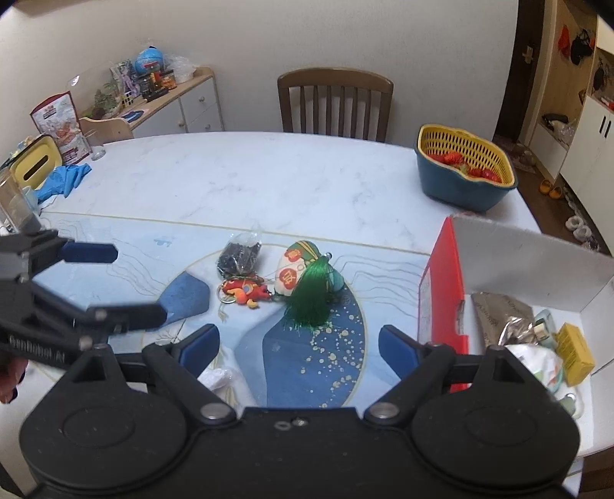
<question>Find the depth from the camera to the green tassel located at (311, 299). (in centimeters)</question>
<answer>Approx. 28.5 cm.</answer>
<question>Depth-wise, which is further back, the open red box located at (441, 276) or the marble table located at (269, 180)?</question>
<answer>The marble table.</answer>
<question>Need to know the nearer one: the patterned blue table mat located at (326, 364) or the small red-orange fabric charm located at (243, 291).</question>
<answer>The patterned blue table mat.</answer>
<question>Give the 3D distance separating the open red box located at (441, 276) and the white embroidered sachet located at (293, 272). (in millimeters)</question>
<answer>Approx. 146 mm.</answer>
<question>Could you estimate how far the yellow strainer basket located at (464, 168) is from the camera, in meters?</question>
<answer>Approx. 0.363 m.</answer>
